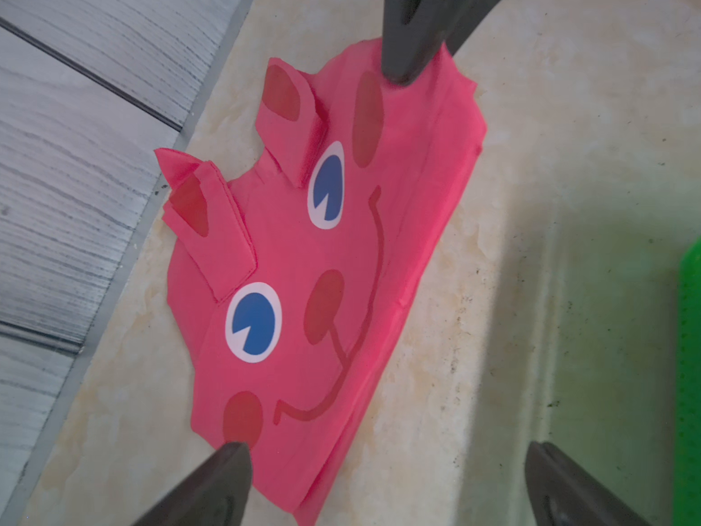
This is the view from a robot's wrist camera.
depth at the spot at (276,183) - 24.2 cm
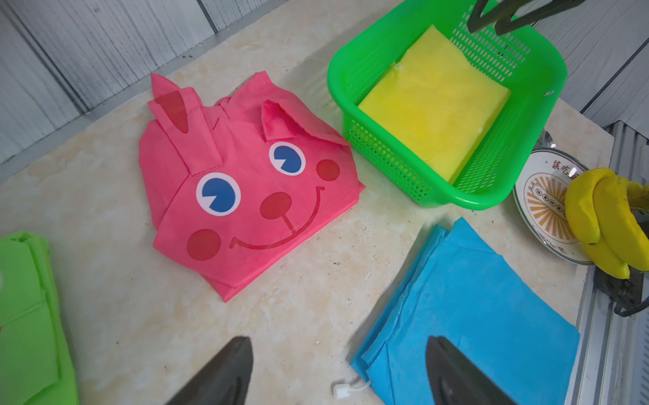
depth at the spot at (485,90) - 40.4 cm
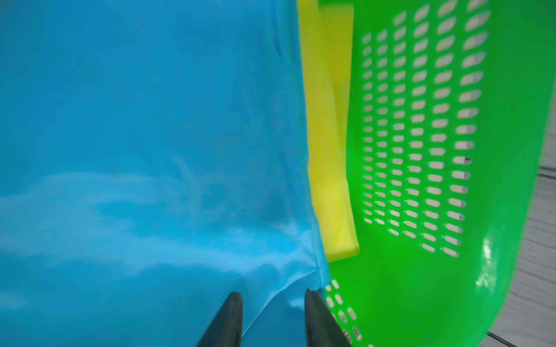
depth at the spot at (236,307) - 8.0 cm
